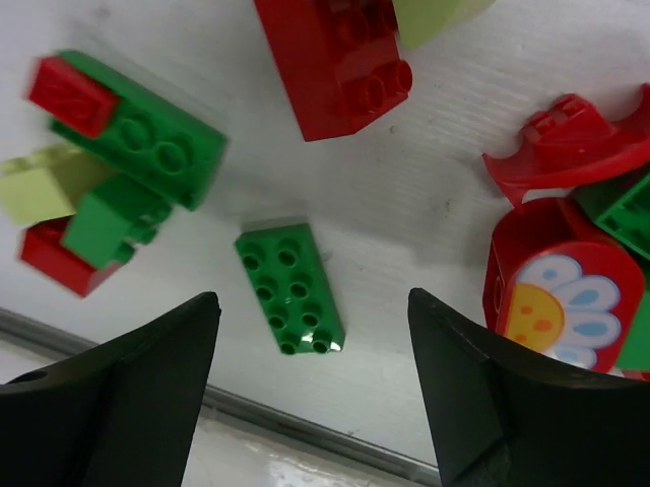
(1) Is the green lego at [280, 259] further left than the gripper is?
Solution: yep
(2) left/right distance from the fingertips to the pale yellow-green brick at [44, 183]
Solution: 96 millimeters to the left
(3) Looking at this photo, what's the depth of the green lego at [280, 259]?
Solution: around 164 millimeters
